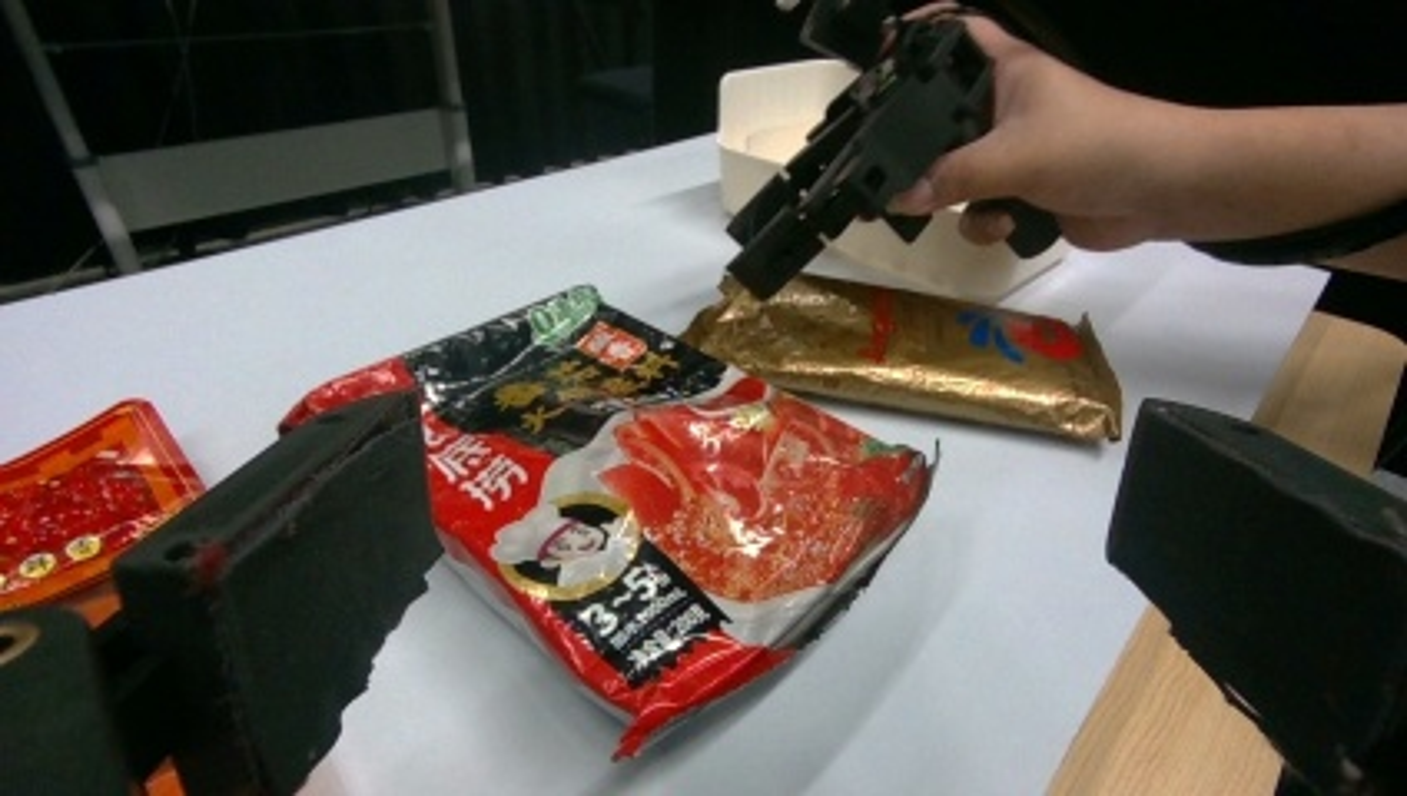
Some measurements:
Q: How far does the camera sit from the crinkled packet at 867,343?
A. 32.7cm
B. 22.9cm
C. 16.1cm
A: A.
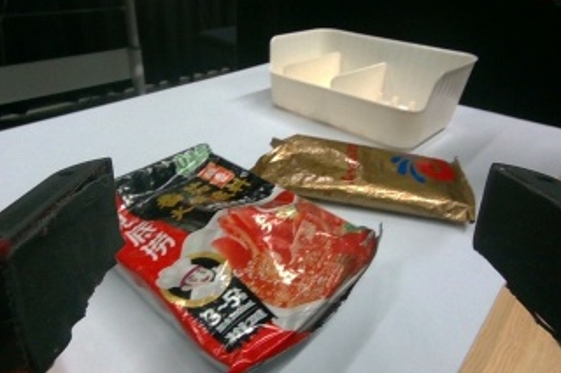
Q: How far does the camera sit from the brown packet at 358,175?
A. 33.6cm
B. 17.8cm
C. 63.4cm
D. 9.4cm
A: A.
